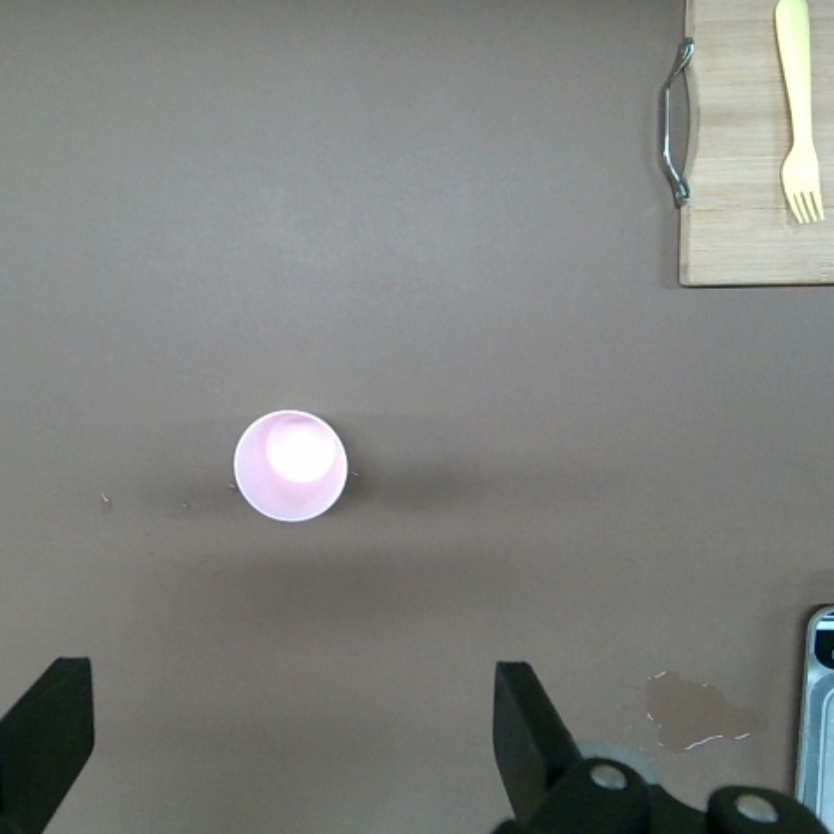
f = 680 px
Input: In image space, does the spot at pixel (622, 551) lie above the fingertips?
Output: yes
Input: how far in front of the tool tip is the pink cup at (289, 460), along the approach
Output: 0.370 meters
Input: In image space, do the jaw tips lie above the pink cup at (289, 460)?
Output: no
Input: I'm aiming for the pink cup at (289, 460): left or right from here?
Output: left
